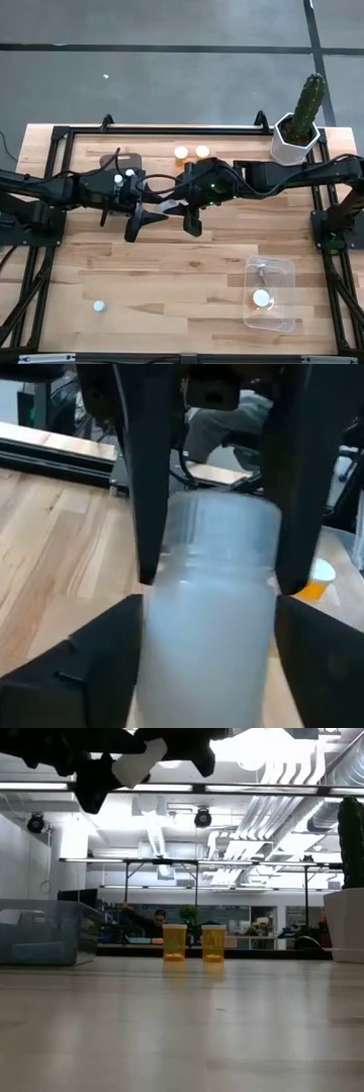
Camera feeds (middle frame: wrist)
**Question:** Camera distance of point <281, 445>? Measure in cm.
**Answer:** Estimated at 10.6 cm.

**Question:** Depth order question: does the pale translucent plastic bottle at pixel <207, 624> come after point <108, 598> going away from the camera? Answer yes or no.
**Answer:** no

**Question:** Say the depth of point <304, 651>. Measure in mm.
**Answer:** 85 mm.

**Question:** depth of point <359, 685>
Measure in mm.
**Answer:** Close to 65 mm.

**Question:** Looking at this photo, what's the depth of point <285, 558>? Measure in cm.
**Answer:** Approximately 10.0 cm.

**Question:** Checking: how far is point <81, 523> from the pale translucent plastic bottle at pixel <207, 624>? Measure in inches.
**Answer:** Around 18.3 in.

